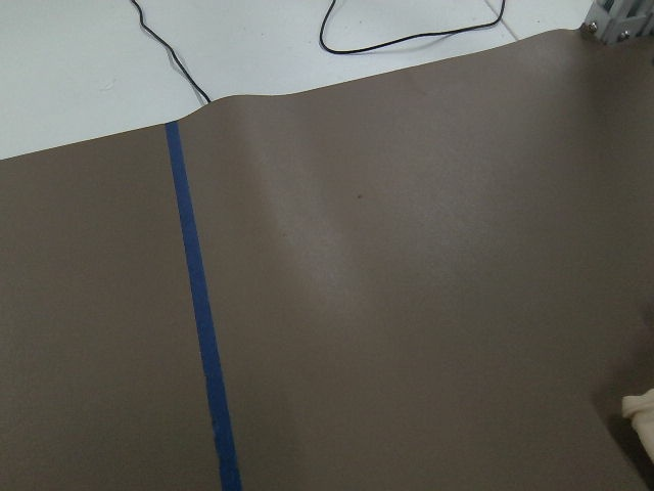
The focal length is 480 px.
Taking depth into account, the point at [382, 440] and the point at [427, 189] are 171 millimeters apart.
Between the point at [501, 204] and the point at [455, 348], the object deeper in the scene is the point at [501, 204].
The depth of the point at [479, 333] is 280 millimeters.
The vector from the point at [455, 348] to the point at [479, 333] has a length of 18 millimeters.
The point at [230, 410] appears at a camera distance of 262 millimeters.
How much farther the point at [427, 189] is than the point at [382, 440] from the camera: 84 millimeters.
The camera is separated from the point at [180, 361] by 278 millimeters.
